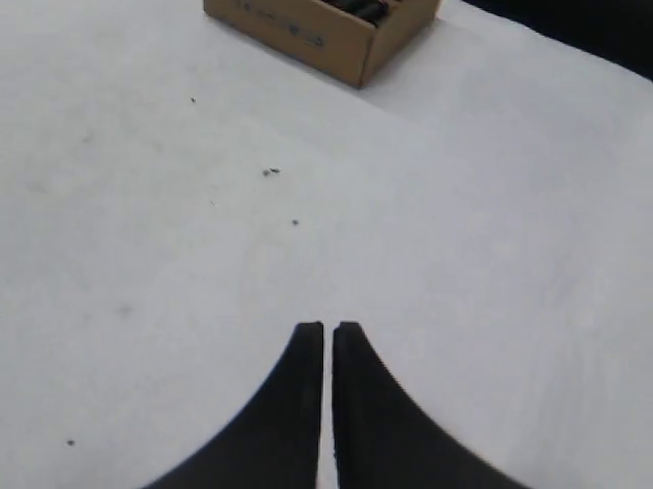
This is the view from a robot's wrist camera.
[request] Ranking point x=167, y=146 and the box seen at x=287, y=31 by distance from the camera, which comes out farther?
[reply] The box seen at x=287, y=31.
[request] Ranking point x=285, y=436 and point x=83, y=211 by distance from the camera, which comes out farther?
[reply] Point x=83, y=211.
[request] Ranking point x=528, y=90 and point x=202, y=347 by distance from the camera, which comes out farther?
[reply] Point x=528, y=90.
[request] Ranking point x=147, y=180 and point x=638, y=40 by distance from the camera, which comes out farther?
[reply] Point x=638, y=40.
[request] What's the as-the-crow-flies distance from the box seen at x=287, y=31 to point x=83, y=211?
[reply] 0.212 m.
